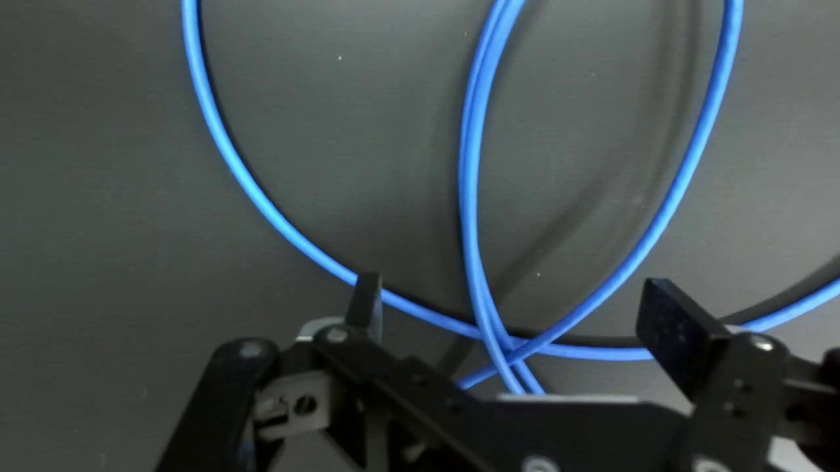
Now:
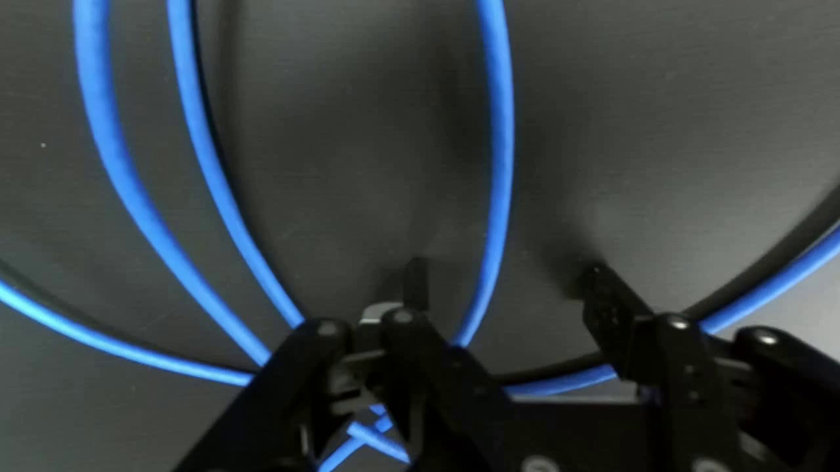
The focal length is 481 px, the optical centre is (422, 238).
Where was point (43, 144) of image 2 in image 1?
[340, 57]
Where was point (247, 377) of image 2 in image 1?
[399, 299]
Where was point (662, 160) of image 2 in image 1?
[782, 175]
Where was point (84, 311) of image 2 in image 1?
[282, 207]
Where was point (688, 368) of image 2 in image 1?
on the gripper
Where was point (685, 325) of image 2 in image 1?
on the gripper
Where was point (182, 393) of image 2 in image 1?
[324, 308]
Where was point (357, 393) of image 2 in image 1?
on the gripper
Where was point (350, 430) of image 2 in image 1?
[493, 355]
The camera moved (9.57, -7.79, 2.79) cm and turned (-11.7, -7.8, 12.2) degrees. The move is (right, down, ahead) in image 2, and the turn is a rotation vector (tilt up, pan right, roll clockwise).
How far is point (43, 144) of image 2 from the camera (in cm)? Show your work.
In image 1: (340, 57)
Lens distortion: small
Without the rotation = (340, 57) rotated by (11.7, 7.8, -12.2) degrees = (351, -43)
Disparity in x = 351 - 43 = 308 px
Pixels from centre = 351 - 422 = -71 px
Depth = (focal length * move right - pixels from centre * move ahead) / disparity = (481 * 9.57 - (-71) * 2.79) / 308 = (4603.17 - (-198.09)) / 308 = 4801.26 / 308 = 15.6 cm
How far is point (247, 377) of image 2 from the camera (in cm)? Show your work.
In image 1: (399, 299)
Lens distortion: small
Without the rotation = (399, 299) rotated by (11.7, 7.8, -12.2) degrees = (467, 197)
Disparity in x = 467 - 247 = 220 px
Pixels from centre = 467 - 422 = 45 px
Depth = (focal length * move right - pixels from centre * move ahead) / disparity = (481 * 9.57 - 45 * 2.79) / 220 = (4603.17 - 125.55) / 220 = 4477.62 / 220 = 20.4 cm
